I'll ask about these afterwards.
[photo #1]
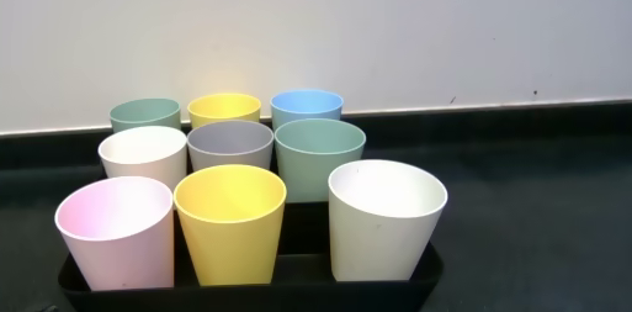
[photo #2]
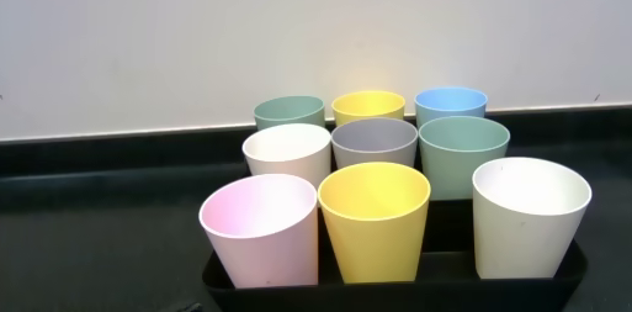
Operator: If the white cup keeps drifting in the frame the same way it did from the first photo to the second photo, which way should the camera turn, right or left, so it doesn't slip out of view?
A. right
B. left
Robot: A. right
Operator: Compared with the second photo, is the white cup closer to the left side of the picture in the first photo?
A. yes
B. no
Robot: A. yes
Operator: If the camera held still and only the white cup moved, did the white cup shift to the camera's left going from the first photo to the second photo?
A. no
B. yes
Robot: A. no
